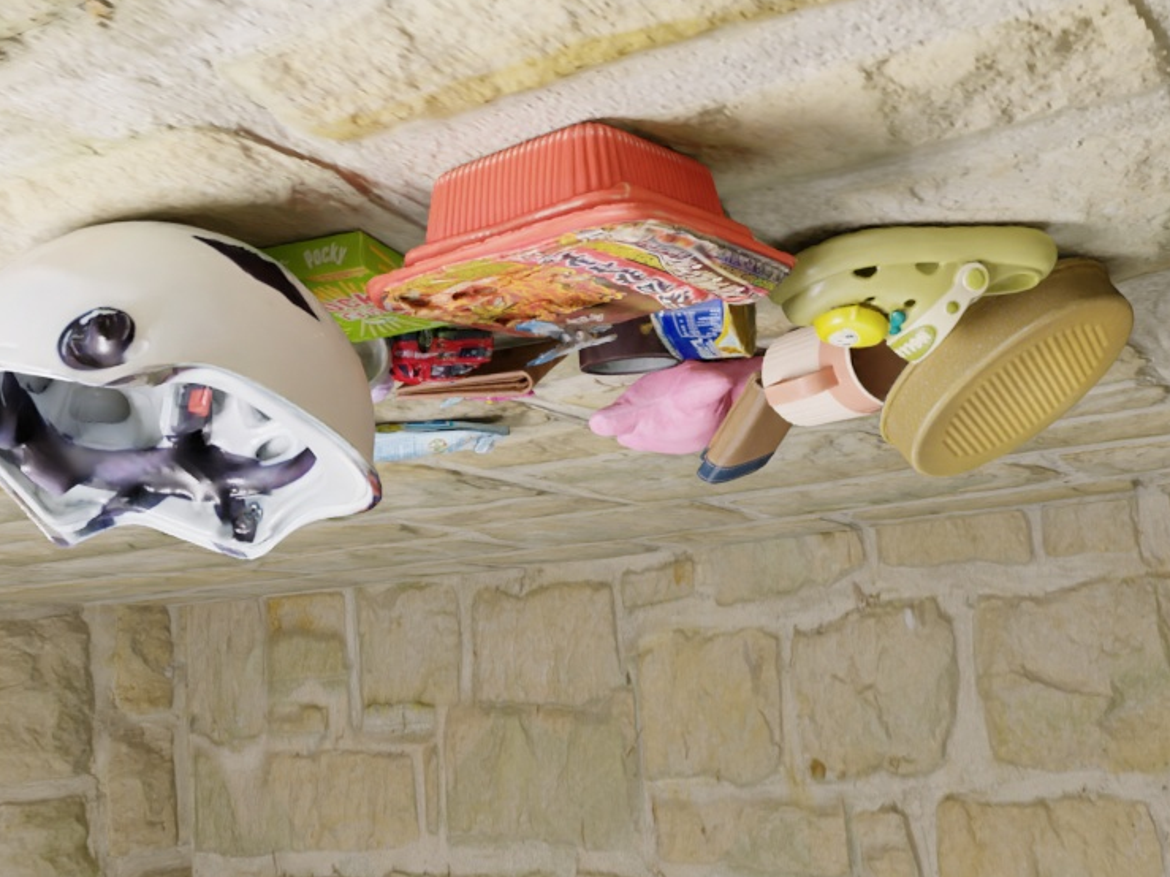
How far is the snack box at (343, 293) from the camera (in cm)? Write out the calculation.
Edges: (264, 249), (445, 324)
True size across the line of sight ~ 12.6 cm
Size in the image = sqrt((445 - 264)**2 + (324 - 249)**2) = 196 px
Focal length ~ 1450 px
Distance from the camera = focal length * true size / size in the image = 1450 * 12.6 / 196 = 93.2 cm
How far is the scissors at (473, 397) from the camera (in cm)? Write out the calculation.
Edges: (395, 396), (530, 397)
True size across the line of sight ~ 12.2 cm
Size in the image = sqrt((530 - 395)**2 + (397 - 396)**2) = 135 px
Distance from the camera = focal length * true size / size in the image = 1450 * 12.2 / 135 = 131.0 cm
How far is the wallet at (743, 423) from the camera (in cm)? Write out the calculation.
Edges: (761, 377), (698, 475)
True size across the line of sight ~ 9.9 cm
Size in the image = sqrt((761 - 698)**2 + (475 - 377)**2) = 117 px
Distance from the camera = focal length * true size / size in the image = 1450 * 9.9 / 117 = 122.7 cm
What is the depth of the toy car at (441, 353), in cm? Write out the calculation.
Edges: (389, 362), (493, 345)
True size across the line of sight ~ 7.6 cm
Size in the image = sqrt((493 - 389)**2 + (362 - 345)**2) = 105 px
Distance from the camera = focal length * true size / size in the image = 1450 * 7.6 / 105 = 105.0 cm
